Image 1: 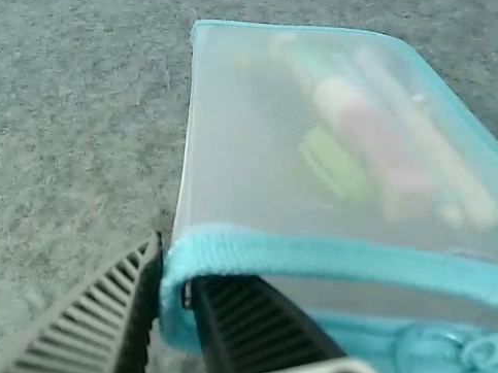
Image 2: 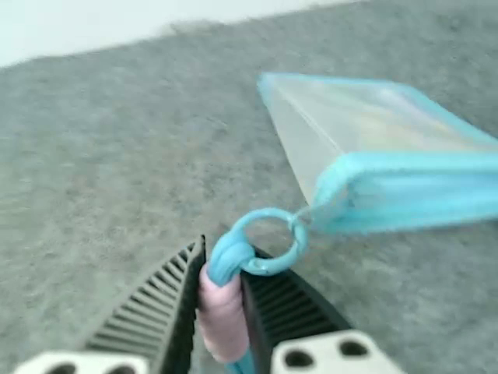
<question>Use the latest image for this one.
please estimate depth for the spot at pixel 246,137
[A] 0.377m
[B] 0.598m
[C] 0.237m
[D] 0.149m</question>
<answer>[C]</answer>
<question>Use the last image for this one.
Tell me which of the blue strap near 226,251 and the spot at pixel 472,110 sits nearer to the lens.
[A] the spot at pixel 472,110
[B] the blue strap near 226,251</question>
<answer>[B]</answer>
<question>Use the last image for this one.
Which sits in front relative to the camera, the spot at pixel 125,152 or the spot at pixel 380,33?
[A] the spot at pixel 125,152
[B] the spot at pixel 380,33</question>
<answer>[A]</answer>
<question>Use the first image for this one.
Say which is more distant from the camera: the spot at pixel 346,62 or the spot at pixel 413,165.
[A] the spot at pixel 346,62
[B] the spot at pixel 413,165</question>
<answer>[A]</answer>
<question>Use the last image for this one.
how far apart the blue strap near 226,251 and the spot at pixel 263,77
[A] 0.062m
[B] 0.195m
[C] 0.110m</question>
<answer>[B]</answer>
